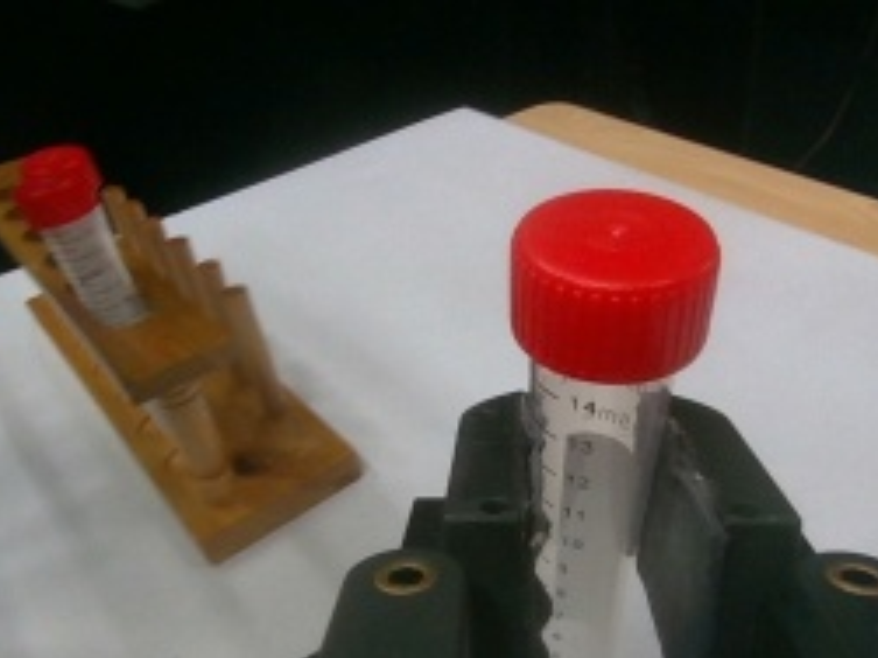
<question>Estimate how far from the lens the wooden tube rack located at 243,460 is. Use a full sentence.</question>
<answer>The distance from the camera to the wooden tube rack located at 243,460 is 30.1 centimeters.</answer>
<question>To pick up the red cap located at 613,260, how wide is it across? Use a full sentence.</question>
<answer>The red cap located at 613,260 is roughly 1.7 centimeters across.</answer>
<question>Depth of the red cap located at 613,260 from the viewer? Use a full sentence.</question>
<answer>The red cap located at 613,260 lies at roughly 6.1 centimeters from the camera.</answer>
